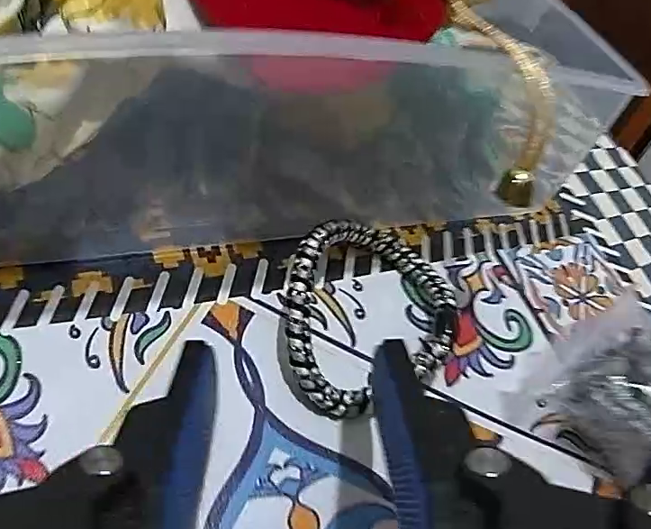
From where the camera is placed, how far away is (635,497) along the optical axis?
70mm

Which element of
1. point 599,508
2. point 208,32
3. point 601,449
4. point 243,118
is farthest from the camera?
point 601,449

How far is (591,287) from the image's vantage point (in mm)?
212

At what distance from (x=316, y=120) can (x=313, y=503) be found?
0.094m

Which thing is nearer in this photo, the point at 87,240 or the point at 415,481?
the point at 415,481

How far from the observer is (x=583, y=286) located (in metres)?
0.211

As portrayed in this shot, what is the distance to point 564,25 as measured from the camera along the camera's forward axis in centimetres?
19.9

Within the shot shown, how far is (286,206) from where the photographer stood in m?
0.158

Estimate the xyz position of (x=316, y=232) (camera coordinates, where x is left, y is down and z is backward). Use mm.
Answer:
(3, -10, -173)

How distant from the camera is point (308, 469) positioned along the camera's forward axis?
0.436ft

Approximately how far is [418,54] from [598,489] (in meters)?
0.140

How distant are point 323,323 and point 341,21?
0.091 meters

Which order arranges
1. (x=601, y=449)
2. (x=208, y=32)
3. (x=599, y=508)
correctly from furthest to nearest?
(x=601, y=449), (x=208, y=32), (x=599, y=508)

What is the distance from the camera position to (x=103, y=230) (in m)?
0.139

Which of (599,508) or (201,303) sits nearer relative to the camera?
(599,508)

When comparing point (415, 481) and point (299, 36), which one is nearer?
point (415, 481)

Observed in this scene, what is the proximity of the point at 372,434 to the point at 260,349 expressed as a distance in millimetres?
38

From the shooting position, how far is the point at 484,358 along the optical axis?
0.170 metres

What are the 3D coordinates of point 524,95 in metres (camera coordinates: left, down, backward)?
(-0.059, -0.049, -0.150)

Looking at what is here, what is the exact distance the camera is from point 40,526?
0.062 metres

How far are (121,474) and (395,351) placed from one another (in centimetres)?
6.5

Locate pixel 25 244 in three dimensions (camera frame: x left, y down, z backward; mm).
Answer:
(79, -4, -131)

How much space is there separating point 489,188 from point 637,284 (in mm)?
98
